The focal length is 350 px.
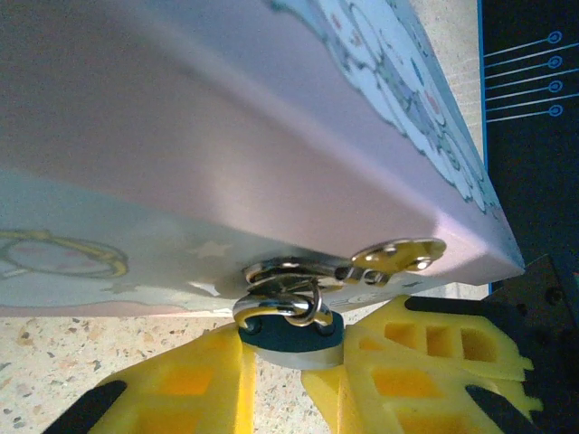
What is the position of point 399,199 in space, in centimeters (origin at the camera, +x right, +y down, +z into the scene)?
(1.6, -0.3, 5.2)

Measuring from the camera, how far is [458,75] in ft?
1.52

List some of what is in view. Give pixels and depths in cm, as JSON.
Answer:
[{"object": "padlock", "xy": [294, 337], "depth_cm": 8.1}, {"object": "pastel cartoon tin", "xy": [272, 118], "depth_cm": 3.5}]

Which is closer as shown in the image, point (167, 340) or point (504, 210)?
point (167, 340)

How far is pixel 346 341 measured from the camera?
0.266 feet

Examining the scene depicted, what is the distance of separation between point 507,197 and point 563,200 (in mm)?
78

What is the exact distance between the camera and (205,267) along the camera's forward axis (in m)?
0.07

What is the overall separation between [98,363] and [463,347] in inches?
5.02

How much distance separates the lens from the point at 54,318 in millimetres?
114

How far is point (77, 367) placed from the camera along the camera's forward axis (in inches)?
4.68

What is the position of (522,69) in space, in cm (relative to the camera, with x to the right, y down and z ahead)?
(38.5, -24.3, 57.5)

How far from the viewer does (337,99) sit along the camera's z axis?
0.143ft

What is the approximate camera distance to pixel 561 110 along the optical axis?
54.8 centimetres

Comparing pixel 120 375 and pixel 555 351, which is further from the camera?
pixel 555 351

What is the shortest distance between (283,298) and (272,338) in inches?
0.49

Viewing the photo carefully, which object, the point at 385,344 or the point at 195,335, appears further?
the point at 195,335

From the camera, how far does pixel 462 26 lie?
477mm

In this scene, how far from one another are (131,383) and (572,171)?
685 mm
